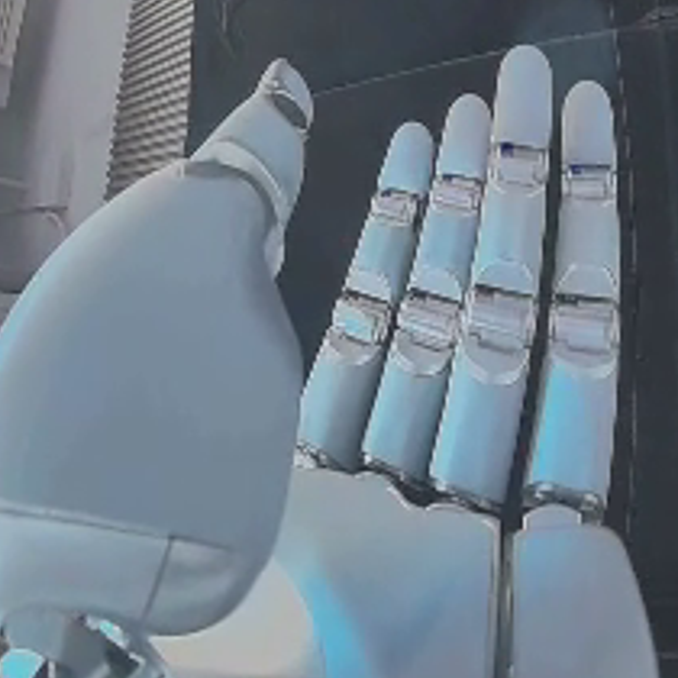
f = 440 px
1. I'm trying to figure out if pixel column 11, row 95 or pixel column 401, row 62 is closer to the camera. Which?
Going with pixel column 401, row 62.
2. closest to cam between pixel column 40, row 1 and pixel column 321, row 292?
It's pixel column 321, row 292.
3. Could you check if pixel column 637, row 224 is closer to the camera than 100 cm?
yes
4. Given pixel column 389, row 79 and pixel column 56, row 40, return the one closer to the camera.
It's pixel column 389, row 79.
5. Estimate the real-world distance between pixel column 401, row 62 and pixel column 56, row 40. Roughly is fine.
approx 168 cm
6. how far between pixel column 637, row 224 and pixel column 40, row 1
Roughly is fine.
Around 232 cm.
